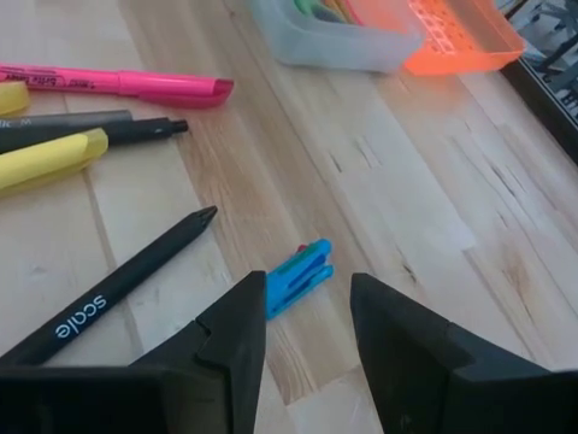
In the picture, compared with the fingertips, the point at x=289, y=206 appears higher.
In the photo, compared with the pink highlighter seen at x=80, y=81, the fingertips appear lower.
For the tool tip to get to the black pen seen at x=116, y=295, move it 6.8 centimetres left, 2.0 centimetres down and 2.7 centimetres forward.
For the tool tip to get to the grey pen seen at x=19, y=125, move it 11.3 centimetres left, 3.6 centimetres up and 6.4 centimetres forward.
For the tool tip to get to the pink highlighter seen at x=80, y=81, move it 10.1 centimetres left, 5.2 centimetres up and 9.7 centimetres forward.
